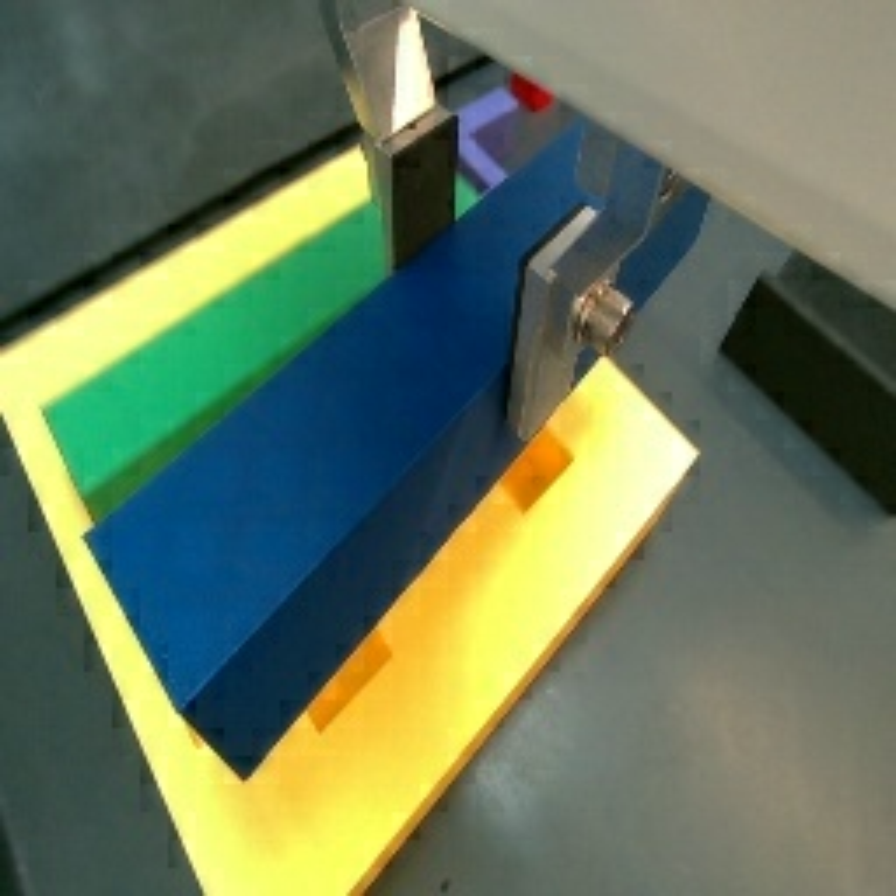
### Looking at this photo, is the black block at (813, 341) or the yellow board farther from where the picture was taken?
black block

